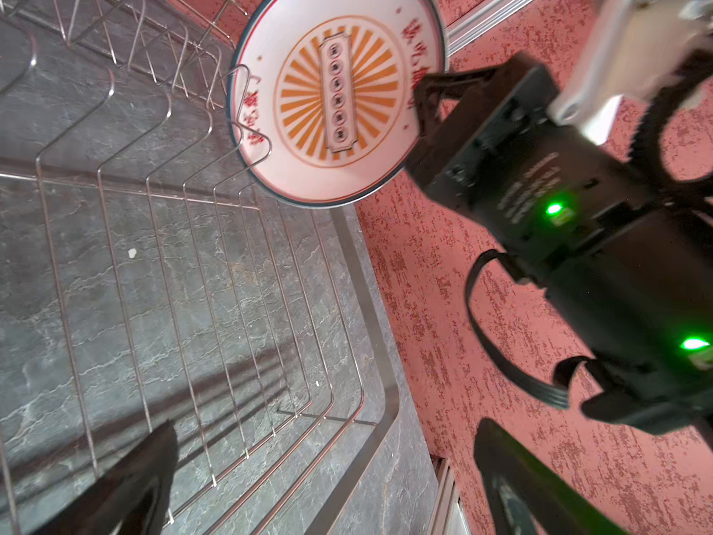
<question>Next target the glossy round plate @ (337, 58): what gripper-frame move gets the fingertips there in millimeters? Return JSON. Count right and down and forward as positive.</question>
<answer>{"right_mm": 9, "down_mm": -118, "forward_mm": 226}</answer>
